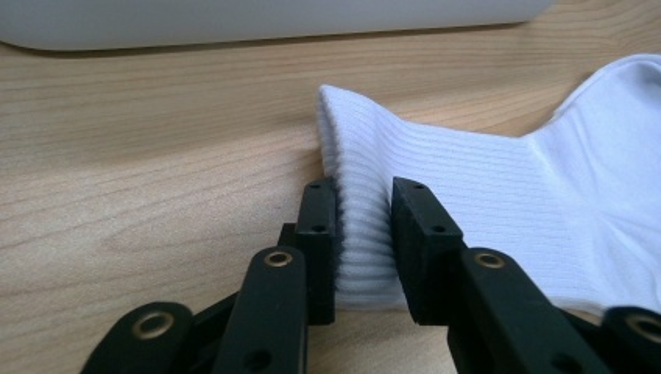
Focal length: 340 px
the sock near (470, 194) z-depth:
18.8 centimeters.
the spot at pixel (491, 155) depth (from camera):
20.3 centimeters.
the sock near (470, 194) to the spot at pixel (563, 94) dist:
14.5 centimeters.
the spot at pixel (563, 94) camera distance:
25.8 centimeters.
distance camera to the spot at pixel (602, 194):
21.8 centimeters.
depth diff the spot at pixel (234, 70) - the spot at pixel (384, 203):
5.5 centimeters.
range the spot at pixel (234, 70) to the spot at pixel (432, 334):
16.8 centimeters.
